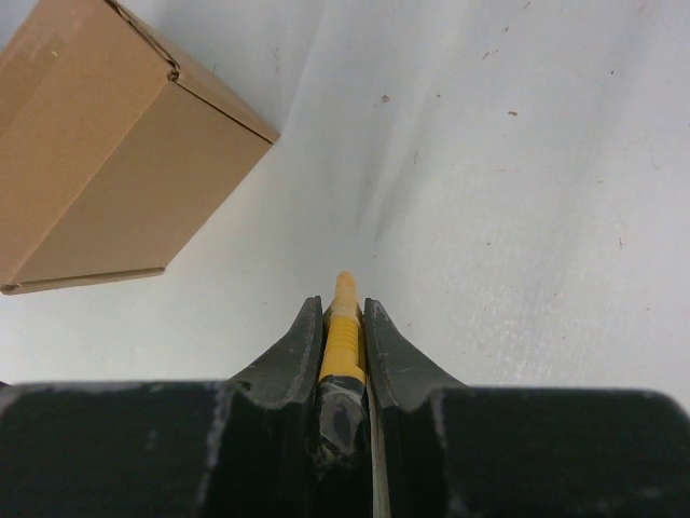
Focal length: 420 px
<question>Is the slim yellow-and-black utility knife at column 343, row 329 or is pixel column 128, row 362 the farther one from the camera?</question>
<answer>Pixel column 128, row 362</answer>
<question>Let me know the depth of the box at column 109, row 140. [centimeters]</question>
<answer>About 14.8cm</answer>
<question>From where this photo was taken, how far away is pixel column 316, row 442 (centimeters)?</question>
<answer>About 7.8cm</answer>
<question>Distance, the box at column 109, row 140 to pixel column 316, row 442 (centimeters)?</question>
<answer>About 13.1cm</answer>
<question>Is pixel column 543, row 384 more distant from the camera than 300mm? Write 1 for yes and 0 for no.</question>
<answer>0</answer>
